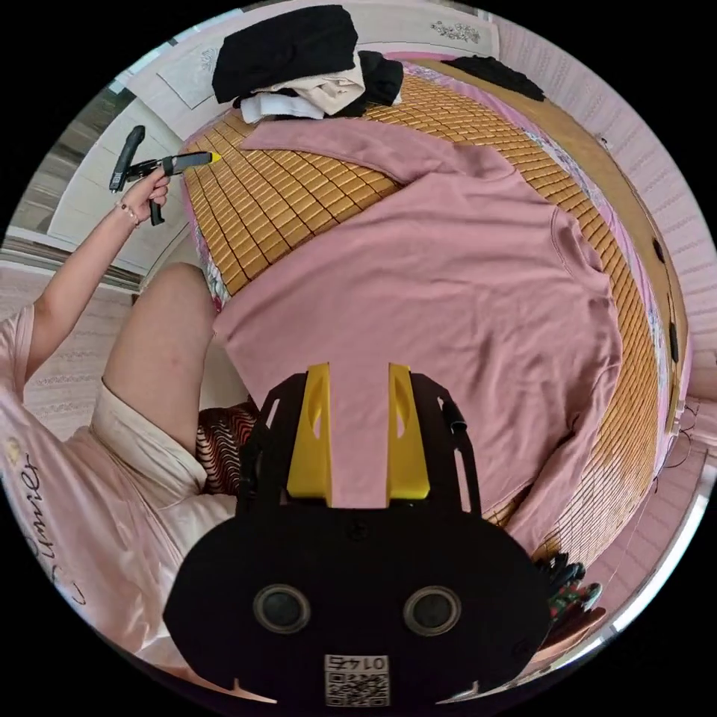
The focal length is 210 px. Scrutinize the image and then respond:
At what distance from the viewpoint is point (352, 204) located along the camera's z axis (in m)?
0.255

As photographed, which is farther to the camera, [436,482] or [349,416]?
[349,416]

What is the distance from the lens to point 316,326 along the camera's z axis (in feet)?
0.850

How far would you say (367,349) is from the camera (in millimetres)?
254

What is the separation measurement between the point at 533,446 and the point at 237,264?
522mm

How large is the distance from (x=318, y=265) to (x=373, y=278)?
0.248 feet

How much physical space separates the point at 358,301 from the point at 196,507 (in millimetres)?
405

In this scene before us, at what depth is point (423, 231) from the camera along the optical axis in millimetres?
248

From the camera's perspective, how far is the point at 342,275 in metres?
0.254

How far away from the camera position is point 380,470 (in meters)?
0.252

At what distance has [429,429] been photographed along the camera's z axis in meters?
0.078

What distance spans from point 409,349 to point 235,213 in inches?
14.63

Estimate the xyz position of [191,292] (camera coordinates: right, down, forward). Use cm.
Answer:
(-30.1, -13.2, 29.0)

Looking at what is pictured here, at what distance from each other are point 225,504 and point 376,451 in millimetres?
297

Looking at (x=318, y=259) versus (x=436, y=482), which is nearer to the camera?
(x=436, y=482)

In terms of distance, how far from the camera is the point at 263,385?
0.270 m

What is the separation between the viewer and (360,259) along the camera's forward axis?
25.1 cm

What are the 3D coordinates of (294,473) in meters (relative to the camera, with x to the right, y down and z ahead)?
(-0.022, 0.036, 0.063)

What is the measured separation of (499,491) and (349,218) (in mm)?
442

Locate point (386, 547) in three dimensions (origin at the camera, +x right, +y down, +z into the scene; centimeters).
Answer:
(0.7, 4.5, 4.0)
